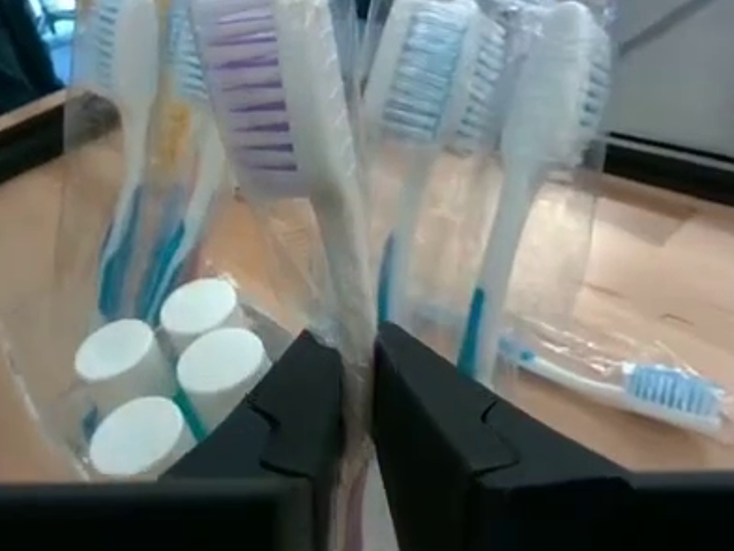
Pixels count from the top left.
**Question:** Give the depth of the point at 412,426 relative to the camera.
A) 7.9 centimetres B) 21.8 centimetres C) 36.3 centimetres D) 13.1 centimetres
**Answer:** A)

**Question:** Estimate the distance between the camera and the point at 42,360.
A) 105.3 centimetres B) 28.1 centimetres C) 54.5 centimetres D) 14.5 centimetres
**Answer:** B)

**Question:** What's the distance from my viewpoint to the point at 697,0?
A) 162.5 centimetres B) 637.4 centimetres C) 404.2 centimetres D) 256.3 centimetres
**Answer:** D)

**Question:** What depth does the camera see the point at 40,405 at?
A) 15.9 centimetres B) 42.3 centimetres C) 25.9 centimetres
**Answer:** C)

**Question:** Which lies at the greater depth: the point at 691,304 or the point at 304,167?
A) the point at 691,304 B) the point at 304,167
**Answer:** A)

